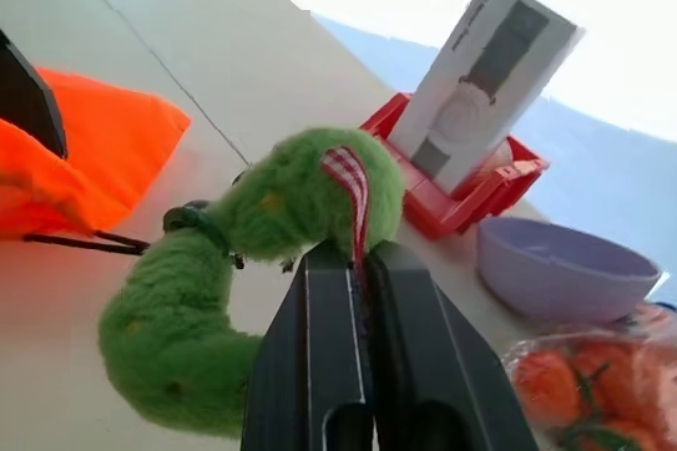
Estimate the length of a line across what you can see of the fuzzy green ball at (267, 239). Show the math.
True size ~ 7.0 cm
Opposite edges: (137, 410), (353, 129)
Size in pixels = sqrt((353 - 137)**2 + (410 - 129)**2) = 354 px
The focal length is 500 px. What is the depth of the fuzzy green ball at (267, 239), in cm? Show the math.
Distance from the camera = focal length * true size / size in pixels = 500 * 7.0 / 354 = 9.9 cm
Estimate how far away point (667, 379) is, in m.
0.28
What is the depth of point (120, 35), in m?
0.43
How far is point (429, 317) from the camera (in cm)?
6.9
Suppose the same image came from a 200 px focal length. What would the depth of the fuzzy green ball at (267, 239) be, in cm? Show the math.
Distance from the camera = focal length * true size / size in pixels = 200 * 7.0 / 354 = 4.0 cm
